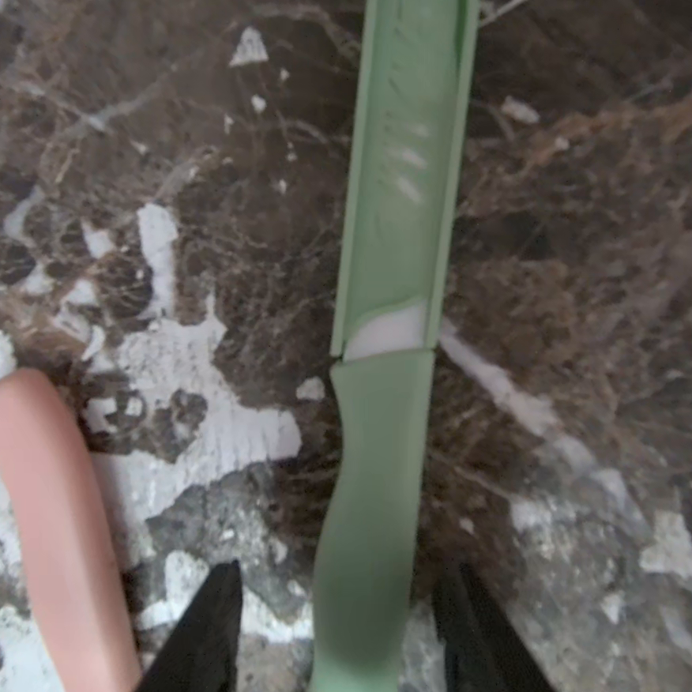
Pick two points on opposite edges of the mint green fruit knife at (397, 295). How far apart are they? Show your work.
Real size ≈ 1.9 cm
Endpoints: (338, 289), (441, 300)
Apparent size = √((441 − 338)² + (300 − 289)²) = 104 px
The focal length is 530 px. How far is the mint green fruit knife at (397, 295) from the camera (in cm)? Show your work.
Depth = focal length × real size ÷ apparent size = 530 × 1.9 ÷ 104 = 9.7 cm
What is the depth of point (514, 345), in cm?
10.1
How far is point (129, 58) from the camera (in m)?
0.10
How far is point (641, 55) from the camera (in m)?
0.09
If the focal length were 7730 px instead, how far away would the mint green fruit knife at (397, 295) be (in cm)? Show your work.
Depth = focal length × real size ÷ apparent size = 7730 × 1.9 ÷ 104 = 141.2 cm
